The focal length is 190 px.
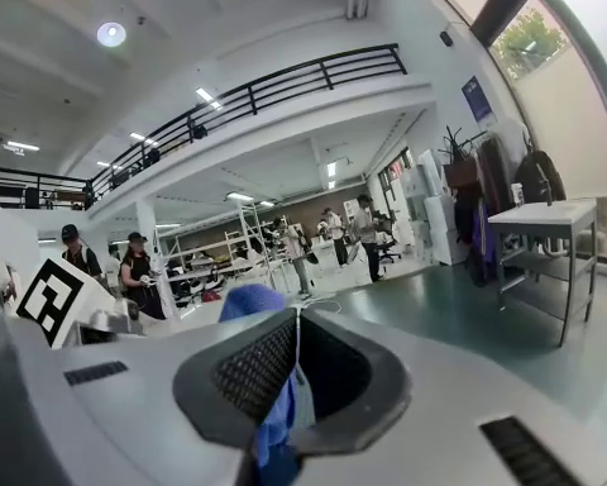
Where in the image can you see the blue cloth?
[252,301]

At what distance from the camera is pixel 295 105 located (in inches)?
86.77

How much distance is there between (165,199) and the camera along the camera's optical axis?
389.0cm

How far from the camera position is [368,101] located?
2132 millimetres

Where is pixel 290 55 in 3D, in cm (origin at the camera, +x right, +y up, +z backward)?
(-24.1, 343.5, -248.5)

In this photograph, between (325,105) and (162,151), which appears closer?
(325,105)

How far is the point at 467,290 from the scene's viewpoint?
64.45 inches

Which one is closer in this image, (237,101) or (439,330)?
(439,330)

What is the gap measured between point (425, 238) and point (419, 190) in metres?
0.828

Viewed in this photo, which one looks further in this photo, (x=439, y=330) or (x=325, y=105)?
(x=325, y=105)

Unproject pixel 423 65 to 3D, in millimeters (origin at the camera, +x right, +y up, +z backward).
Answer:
(1792, 2521, -1765)

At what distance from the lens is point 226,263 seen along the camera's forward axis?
119.51 inches

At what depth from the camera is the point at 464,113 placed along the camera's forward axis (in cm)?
155.9

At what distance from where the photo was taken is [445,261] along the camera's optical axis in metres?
2.438

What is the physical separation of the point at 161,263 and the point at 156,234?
0.571 metres

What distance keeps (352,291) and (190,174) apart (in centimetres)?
318.1

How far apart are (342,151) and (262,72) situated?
8.203ft

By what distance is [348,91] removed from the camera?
2.075 metres
